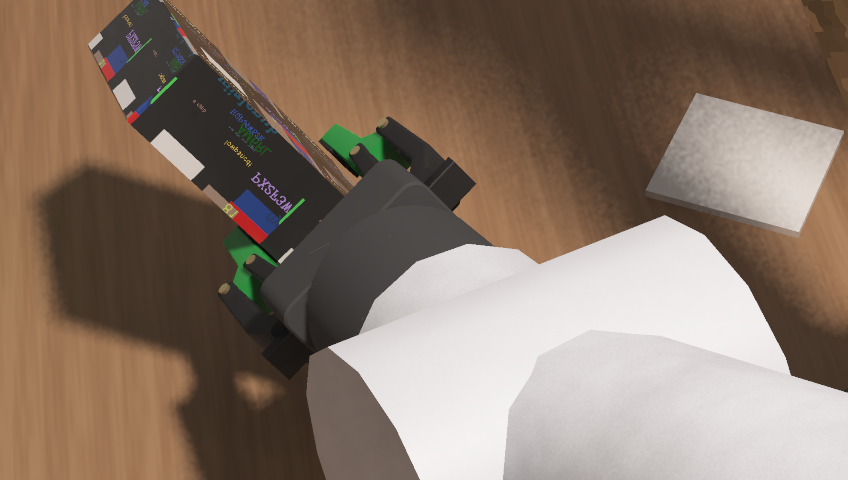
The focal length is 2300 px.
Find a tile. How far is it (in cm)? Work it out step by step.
Position in the image: (745, 165)
Opposite edges: (670, 143), (821, 184)
Apparent size = √((821 − 670)² + (184 − 143)²) = 156 px
True size ≈ 7.3 cm
Depth = focal length × true size ÷ apparent size = 2300 × 7.3 ÷ 156 = 107.6 cm
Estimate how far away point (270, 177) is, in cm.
88.4
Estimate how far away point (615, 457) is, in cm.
58.8
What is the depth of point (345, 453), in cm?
69.6
